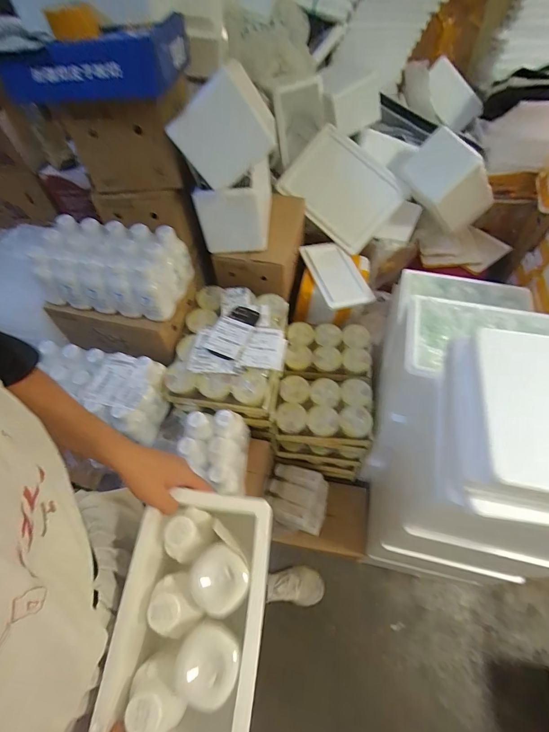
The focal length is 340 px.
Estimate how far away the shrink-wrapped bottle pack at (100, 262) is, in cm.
88.7
